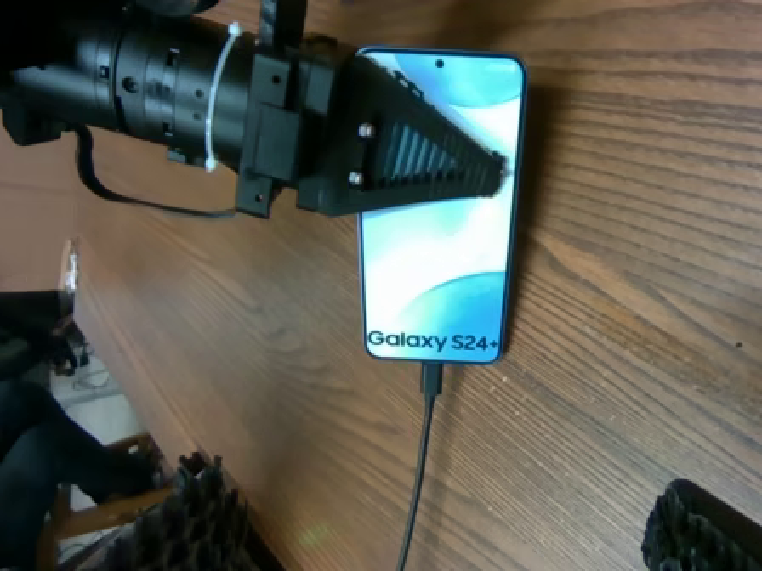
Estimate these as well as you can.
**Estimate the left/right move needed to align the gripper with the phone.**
Left 1.1 centimetres.

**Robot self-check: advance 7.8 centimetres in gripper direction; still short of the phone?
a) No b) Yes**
b)

